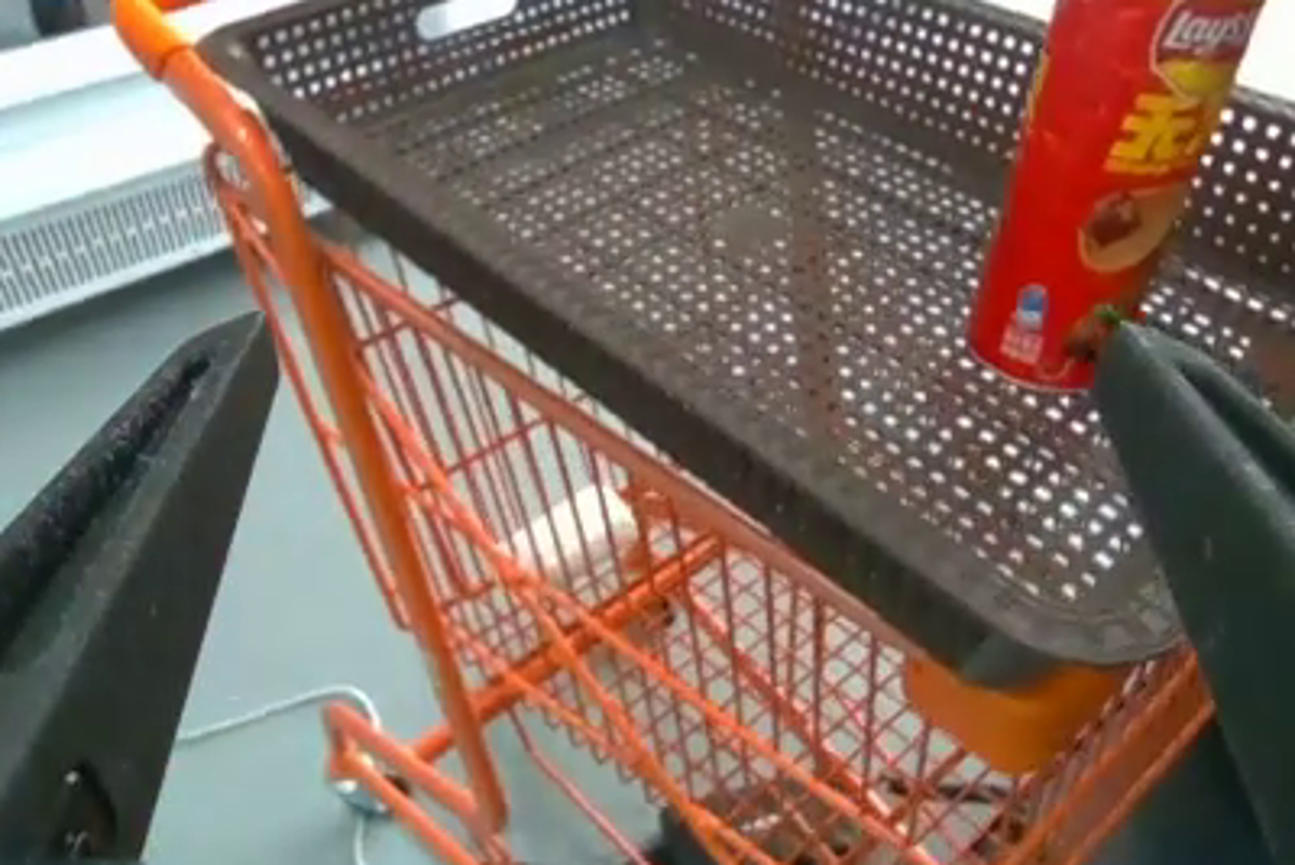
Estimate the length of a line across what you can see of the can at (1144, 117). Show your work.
Actual size ≈ 6.3 cm
Endpoints: (1036, 72), (1206, 143)
Apparent size = √((1206 - 1036)² + (143 - 72)²) = 184 px
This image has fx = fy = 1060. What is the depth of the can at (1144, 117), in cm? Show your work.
Depth = focal length × actual size / apparent size = 1060 × 6.3 / 184 = 36.3 cm
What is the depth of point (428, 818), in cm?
97.5
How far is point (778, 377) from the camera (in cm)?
46.5
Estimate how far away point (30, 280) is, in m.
1.516
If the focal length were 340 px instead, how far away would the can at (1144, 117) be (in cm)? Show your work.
Depth = focal length × actual size / apparent size = 340 × 6.3 / 184 = 11.6 cm
